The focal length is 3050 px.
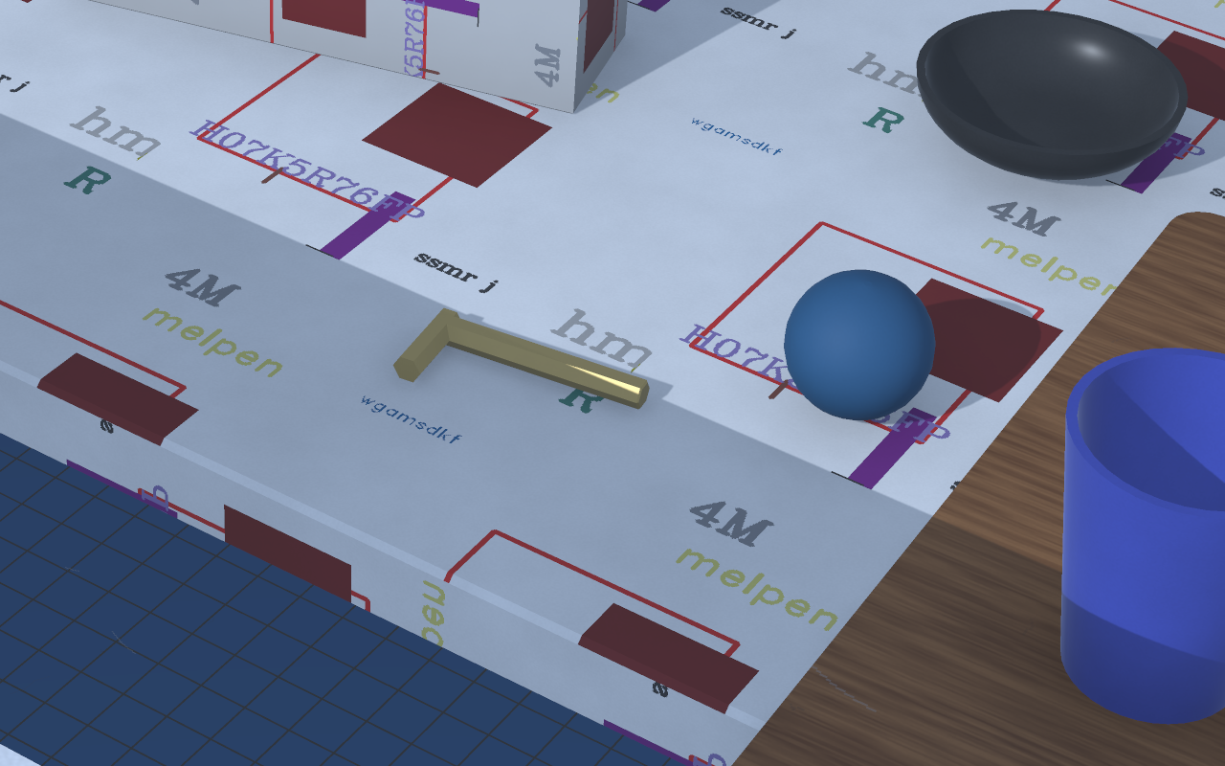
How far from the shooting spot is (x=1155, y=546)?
78.8 centimetres

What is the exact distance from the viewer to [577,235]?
100.3 centimetres

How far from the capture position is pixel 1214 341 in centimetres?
97.6

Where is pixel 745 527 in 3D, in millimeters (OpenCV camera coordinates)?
(39, 42, 891)

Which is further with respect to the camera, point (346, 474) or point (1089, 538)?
point (346, 474)

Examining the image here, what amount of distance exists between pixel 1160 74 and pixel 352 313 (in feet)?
0.999

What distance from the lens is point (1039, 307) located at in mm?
986

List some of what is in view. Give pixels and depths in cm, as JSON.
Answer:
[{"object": "ball", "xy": [859, 345], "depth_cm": 90.3}]

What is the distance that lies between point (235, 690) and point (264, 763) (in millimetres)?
59

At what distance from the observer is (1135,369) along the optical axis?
0.829 m

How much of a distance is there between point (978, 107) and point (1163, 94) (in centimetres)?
6.4

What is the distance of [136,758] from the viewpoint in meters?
1.648

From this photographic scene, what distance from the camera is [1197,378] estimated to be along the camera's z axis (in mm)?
834

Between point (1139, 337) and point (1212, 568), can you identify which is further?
point (1139, 337)

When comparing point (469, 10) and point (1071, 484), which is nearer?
point (1071, 484)

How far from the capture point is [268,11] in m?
1.077

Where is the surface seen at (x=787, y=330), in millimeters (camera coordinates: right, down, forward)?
(53, -16, 923)

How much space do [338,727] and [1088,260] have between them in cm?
77.0
